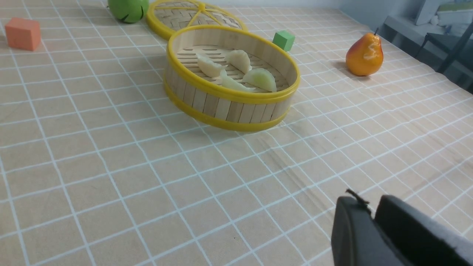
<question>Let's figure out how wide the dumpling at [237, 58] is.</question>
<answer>3.1 cm</answer>
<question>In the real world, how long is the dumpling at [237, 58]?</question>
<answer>4.8 cm</answer>
